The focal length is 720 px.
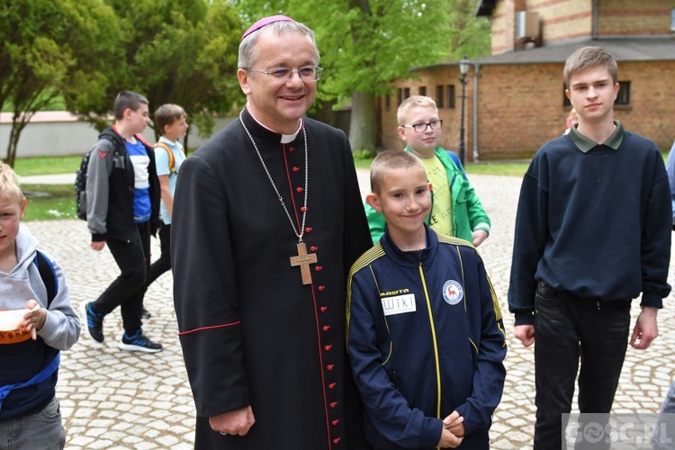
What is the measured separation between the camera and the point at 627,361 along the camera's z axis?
5.90 meters

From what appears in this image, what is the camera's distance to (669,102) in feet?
101

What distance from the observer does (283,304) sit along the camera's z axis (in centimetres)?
268

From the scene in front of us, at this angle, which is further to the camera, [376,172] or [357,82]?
[357,82]

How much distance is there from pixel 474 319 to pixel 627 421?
93.8 inches

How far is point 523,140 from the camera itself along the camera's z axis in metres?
31.4

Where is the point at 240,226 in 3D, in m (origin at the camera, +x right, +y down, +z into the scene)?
(-0.35, 0.00, 2.62)

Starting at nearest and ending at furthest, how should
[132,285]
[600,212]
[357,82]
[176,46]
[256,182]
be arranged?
[256,182], [600,212], [132,285], [176,46], [357,82]

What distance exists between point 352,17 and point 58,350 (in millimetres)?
29398

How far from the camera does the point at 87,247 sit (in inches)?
489

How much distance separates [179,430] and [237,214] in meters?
2.57

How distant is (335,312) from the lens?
2.82 metres

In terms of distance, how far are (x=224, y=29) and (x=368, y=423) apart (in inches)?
1182

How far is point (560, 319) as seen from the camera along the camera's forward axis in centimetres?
342

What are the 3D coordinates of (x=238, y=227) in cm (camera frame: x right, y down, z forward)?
(-36, 1, 261)

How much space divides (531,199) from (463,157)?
80.1ft

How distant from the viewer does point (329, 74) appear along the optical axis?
35.4m

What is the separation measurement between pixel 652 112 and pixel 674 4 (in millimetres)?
5214

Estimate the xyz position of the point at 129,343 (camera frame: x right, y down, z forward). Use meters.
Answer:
(-1.86, 1.05, 6.43)

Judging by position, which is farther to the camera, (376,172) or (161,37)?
(161,37)

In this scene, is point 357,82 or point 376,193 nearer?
point 376,193

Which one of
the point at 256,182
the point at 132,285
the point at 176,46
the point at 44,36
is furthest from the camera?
the point at 176,46

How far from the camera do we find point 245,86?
272 cm
